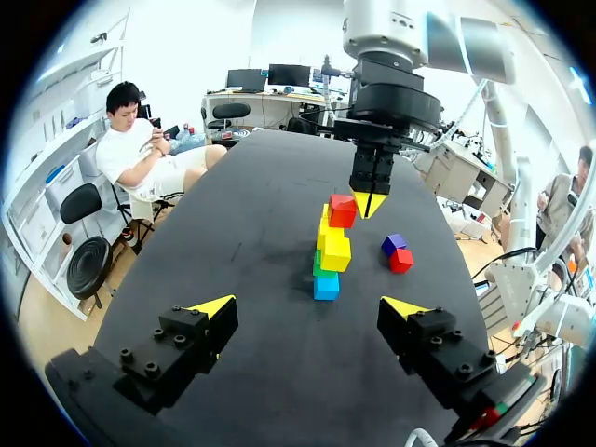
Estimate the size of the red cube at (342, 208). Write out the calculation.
Physical size ≈ 4.1 cm
Opposite edges: (342, 195), (342, 227)
Size in pixels = 227 - 195 = 32 px
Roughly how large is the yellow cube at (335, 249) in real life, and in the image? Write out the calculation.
Physical size ≈ 4.1 cm
Opposite edges: (334, 270), (337, 236)
Size in pixels = sqrt((337 - 334)^2 + (270 - 236)^2) = 34 px
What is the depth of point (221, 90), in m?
2.19
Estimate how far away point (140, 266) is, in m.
0.24
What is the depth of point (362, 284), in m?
0.29
